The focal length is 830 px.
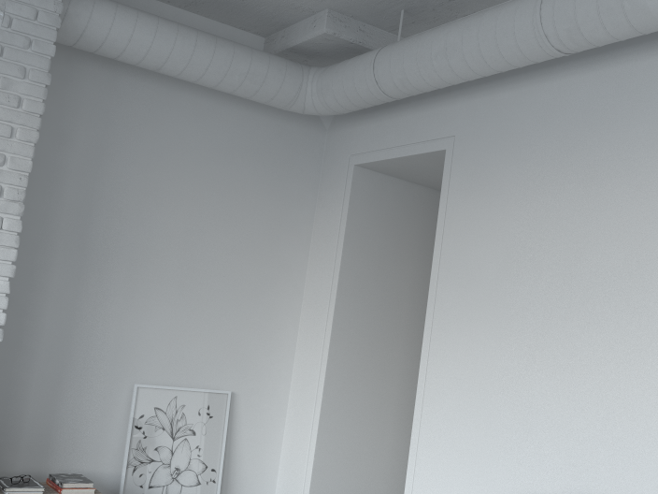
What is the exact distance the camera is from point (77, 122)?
4912mm

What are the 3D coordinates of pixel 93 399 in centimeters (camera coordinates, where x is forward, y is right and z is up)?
(495, -137, -89)

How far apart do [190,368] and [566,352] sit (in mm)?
2523

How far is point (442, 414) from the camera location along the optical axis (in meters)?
4.30

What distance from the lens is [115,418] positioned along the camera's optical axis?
5.02 m

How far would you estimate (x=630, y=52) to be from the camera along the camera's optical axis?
143 inches

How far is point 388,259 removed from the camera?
5.59 meters

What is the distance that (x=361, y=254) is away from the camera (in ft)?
18.0

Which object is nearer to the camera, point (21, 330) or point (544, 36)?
point (544, 36)

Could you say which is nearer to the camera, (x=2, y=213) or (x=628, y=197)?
(x=628, y=197)

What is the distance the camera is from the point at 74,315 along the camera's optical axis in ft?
16.1

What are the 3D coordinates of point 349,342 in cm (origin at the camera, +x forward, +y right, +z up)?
(542, 13, -62)

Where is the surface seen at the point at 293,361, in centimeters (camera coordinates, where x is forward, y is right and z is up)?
(566, -24, -77)

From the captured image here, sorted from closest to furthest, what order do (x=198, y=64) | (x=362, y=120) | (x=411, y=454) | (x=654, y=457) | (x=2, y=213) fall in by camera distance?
1. (x=654, y=457)
2. (x=2, y=213)
3. (x=411, y=454)
4. (x=198, y=64)
5. (x=362, y=120)

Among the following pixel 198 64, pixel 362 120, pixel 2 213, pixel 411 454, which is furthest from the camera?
pixel 362 120

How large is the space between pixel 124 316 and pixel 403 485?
2.18 meters

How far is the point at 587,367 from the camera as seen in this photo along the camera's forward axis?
3.55 metres

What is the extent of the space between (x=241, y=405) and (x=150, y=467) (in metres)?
0.69

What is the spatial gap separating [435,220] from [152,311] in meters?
2.02

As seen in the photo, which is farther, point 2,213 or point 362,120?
point 362,120

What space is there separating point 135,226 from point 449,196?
1918 millimetres

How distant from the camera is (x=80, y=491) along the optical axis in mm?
4444

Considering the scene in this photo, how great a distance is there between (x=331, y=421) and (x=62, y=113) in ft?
8.18
